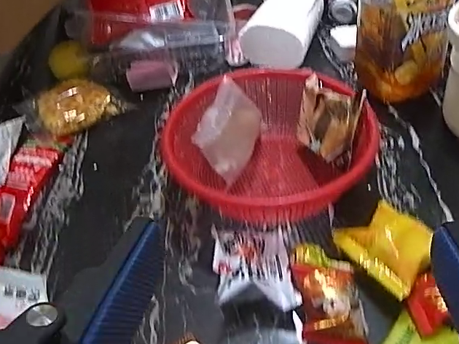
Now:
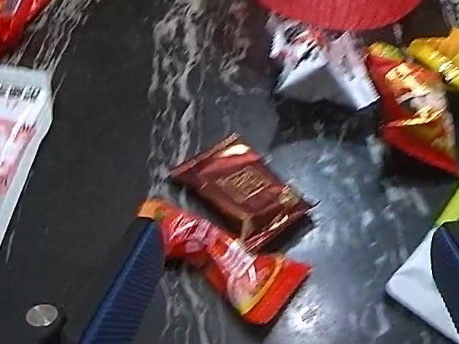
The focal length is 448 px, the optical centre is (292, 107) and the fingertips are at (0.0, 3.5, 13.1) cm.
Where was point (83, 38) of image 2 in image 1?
[68, 239]
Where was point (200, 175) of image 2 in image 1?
out of view
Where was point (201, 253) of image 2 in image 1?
out of view
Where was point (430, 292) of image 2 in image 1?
out of view
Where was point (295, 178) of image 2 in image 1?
out of view
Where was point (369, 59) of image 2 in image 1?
[292, 265]
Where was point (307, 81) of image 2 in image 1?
[239, 293]
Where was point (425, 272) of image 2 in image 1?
out of view
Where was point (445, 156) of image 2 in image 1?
[358, 341]
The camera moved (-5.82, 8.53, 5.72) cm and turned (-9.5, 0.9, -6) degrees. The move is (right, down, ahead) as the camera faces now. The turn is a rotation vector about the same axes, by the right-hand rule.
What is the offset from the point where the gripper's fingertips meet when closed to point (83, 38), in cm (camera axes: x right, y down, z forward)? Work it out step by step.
In image 1: (68, 239)
Lens distortion: too large to triangulate
Depth by eye ≈ 29.2 cm
Right of the camera ≈ -14.9 cm
Down from the camera ≈ -4.9 cm
From the fingertips = (right, down, depth) - fingertips = (-14.9, -4.9, 29.2) - (0.0, 3.5, 13.1) = (-14.9, -8.4, 16.1) cm
If I closed now, would that point be between the fingertips? no
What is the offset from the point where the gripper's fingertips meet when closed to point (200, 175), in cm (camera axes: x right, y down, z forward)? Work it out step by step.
In image 1: out of view, so can't triangulate
Depth by eye ≈ 21.2 cm
Right of the camera ≈ -4.5 cm
Down from the camera ≈ 3.3 cm
From the fingertips = (right, down, depth) - fingertips = (-4.5, 3.3, 21.2) - (0.0, 3.5, 13.1) = (-4.5, -0.2, 8.1) cm
If I closed now, would that point be between the fingertips? no
